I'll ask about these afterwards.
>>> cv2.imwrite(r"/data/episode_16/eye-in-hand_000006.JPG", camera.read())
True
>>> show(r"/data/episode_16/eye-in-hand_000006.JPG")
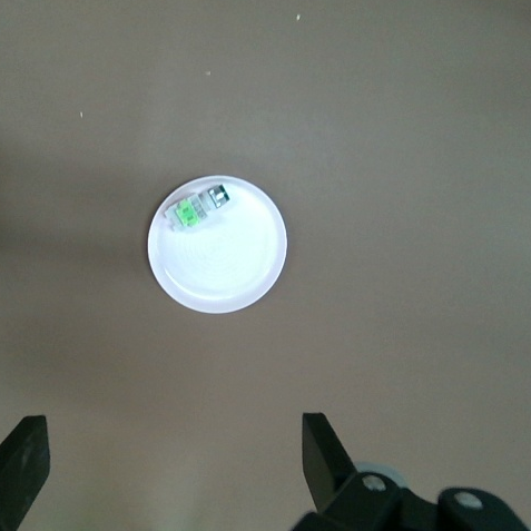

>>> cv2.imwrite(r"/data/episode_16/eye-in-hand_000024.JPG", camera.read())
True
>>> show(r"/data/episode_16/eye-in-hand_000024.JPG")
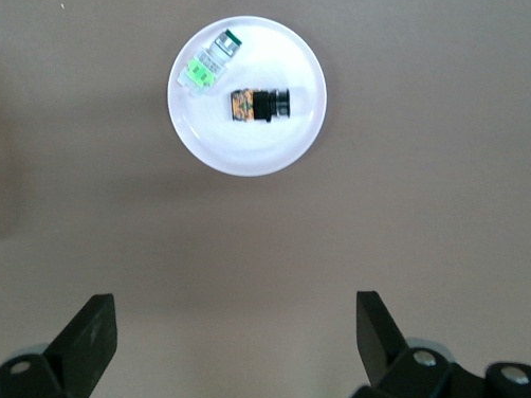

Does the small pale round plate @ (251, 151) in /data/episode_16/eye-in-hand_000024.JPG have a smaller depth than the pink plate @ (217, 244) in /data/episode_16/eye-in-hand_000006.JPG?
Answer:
Yes.
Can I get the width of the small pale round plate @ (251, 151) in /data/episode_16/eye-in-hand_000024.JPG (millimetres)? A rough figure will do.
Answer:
Around 186 mm.
